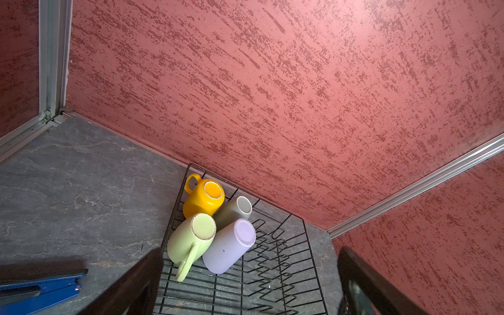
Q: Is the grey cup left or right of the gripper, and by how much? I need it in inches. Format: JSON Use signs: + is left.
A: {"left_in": 1}
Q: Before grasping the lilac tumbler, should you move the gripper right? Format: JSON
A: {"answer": false}
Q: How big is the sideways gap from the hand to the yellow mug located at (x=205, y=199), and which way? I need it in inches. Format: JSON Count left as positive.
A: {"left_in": 4}
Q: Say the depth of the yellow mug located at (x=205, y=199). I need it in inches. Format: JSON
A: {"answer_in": 17}
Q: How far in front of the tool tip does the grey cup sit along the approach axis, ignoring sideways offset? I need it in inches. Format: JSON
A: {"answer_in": 12}
